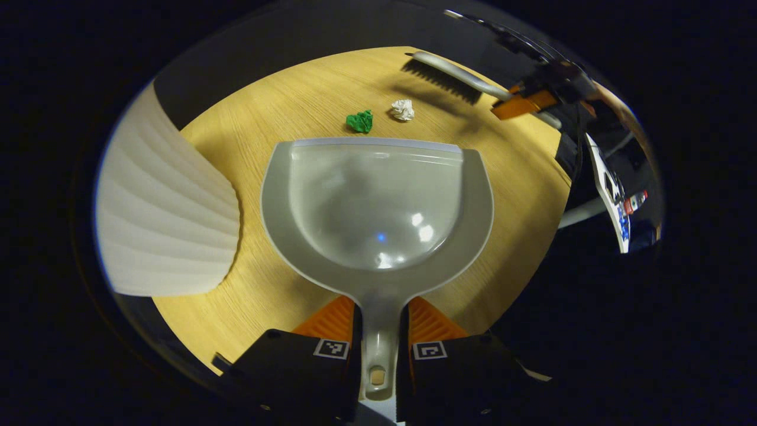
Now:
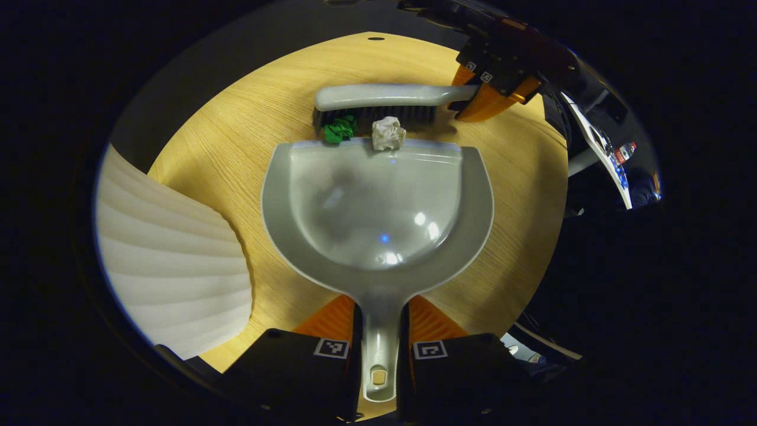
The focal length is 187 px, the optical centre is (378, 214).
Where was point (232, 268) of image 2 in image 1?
[225, 227]
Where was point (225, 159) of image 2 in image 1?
[248, 140]
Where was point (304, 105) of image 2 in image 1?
[327, 109]
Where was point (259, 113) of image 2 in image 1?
[287, 107]
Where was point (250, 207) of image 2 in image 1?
[257, 184]
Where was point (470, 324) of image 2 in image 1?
hidden
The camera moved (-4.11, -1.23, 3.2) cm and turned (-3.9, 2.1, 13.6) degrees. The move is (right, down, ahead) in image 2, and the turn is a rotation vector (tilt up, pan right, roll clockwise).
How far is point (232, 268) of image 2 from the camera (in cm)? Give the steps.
Same point in image 1: (225, 227)
Lens distortion: too large to triangulate
Depth by eye ≈ 15.1 cm
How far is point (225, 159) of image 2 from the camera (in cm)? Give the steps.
Same point in image 1: (248, 140)
Lens distortion: too large to triangulate
Depth by eye ≈ 23.3 cm
